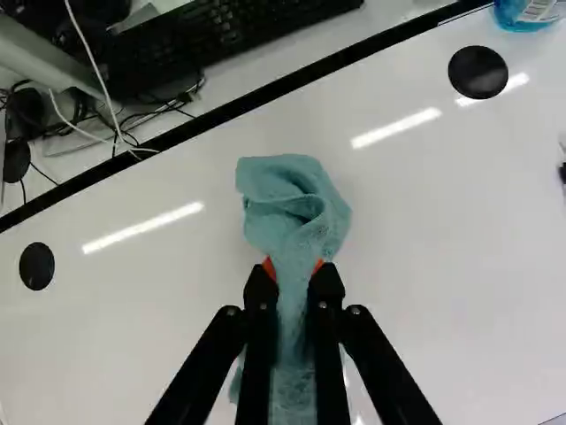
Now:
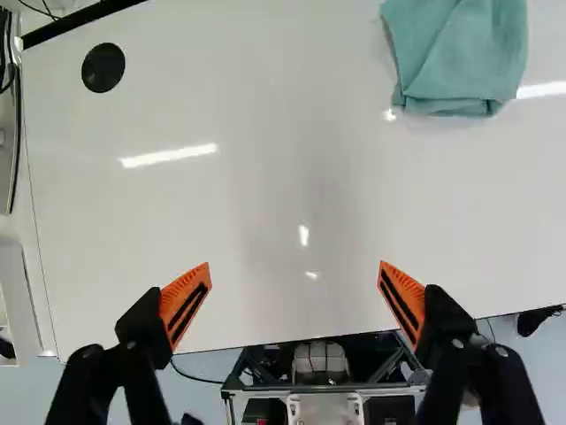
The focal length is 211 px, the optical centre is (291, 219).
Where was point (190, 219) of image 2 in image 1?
[129, 406]
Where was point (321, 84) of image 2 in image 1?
[227, 262]
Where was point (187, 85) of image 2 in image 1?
[109, 276]
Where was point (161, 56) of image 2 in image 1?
[84, 251]
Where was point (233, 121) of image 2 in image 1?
[154, 307]
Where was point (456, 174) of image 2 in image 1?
hidden
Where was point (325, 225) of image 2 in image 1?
hidden
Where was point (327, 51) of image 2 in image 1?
[228, 231]
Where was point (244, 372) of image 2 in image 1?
out of view
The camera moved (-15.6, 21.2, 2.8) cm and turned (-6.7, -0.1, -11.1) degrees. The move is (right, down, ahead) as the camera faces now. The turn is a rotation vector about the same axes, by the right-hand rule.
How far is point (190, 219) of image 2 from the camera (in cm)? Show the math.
Match in image 1: (129, 406)
Lens distortion: too large to triangulate
Depth by eye ≈ 33.9 cm
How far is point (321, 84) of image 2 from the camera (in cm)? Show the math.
Match in image 1: (227, 262)
Lens distortion: small
Without the rotation = (227, 262) rotated by (6.7, 0.1, 11.1) degrees = (224, 224)
Parallax in y = 224 - 84 = 140 px
Pixels from centre = 224 - 219 = 5 px
Depth = (focal length · move down - pixels from centre · move ahead) / parallax = (211 · 21.2 - 5 · 2.8) / 140 = (4473.2 - 14) / 140 = 4459.2 / 140 = 31.9 cm
